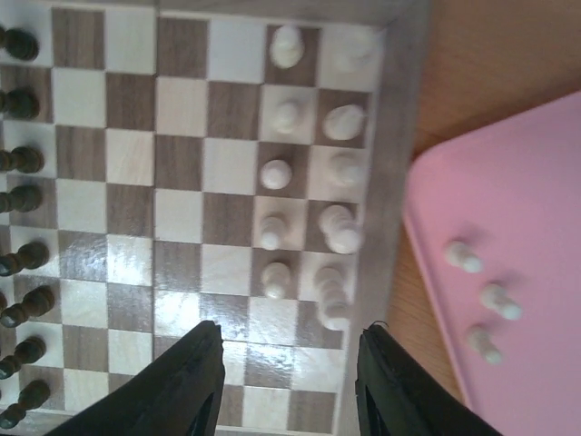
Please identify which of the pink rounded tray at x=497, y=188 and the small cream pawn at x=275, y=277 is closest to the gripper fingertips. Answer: small cream pawn
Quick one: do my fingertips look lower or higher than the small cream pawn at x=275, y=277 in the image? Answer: lower
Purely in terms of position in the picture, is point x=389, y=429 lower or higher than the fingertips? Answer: lower
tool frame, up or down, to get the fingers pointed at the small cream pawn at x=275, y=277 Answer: down
